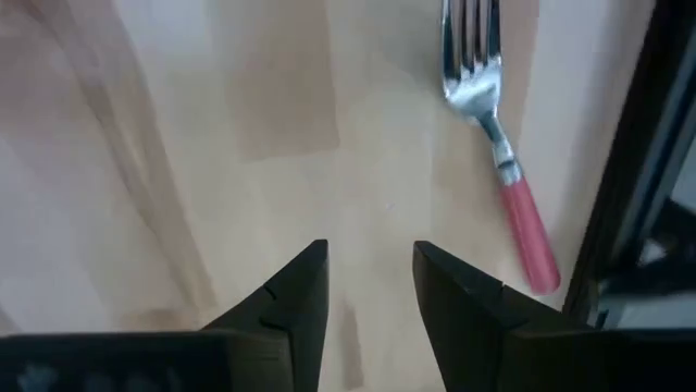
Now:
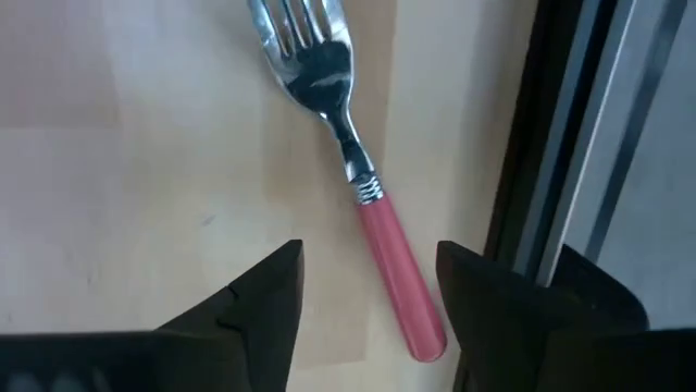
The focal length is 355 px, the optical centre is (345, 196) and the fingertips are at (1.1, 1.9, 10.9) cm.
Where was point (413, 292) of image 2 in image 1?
[538, 247]
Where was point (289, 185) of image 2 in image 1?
[447, 176]
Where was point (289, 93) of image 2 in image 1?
[453, 106]
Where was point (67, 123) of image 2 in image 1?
[305, 151]
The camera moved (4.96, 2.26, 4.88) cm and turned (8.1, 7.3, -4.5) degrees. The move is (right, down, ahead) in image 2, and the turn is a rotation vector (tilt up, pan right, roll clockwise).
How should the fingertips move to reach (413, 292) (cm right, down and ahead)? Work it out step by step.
Match in image 1: (538, 247)
Lens distortion: small
Corrected for the turn = (538, 247) rotated by (-8.1, -7.3, 4.5) degrees = (482, 308)
Shift in x = 482 - 413 = 69 px
Pixels from centre = 482 - 345 = 137 px
Depth = (focal length × move right - pixels from centre × move ahead) / shift = (355 × 4.96 - 137 × 4.88) / 69 = (1760.8 - 668.56) / 69 = 1092.24 / 69 = 15.8 cm
Right of the camera = (x - centre x) × depth / focal length = (413 - 345) × 15.8 / 355 = 3.0 cm
Down from the camera = (y - centre y) × depth / focal length = (292 - 196) × 15.8 / 355 = 4.3 cm
Offset = (right, down, depth) - fingertips = (3.0, 4.3, 15.8) - (1.1, 1.9, 10.9) = (1.9, 2.4, 4.9) cm
Between the fingers? no
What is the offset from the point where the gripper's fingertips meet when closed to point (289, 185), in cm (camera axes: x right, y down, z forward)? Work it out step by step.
Match in image 1: (447, 176)
Lens distortion: small
Corrected for the turn = (447, 176) rotated by (-8.1, -7.3, 4.5) degrees = (399, 232)
Shift in x = 399 - 289 = 110 px
Pixels from centre = 399 - 345 = 54 px
Depth = (focal length × move right - pixels from centre × move ahead) / shift = (355 × 4.96 - 54 × 4.88) / 110 = (1760.8 - 263.52) / 110 = 1497.28 / 110 = 13.6 cm
Right of the camera = (x - centre x) × depth / focal length = (289 - 345) × 13.6 / 355 = -2.1 cm
Down from the camera = (y - centre y) × depth / focal length = (185 - 196) × 13.6 / 355 = -0.4 cm
Offset = (right, down, depth) - fingertips = (-2.1, -0.4, 13.6) - (1.1, 1.9, 10.9) = (-3.2, -2.3, 2.7) cm
Between the fingers? no
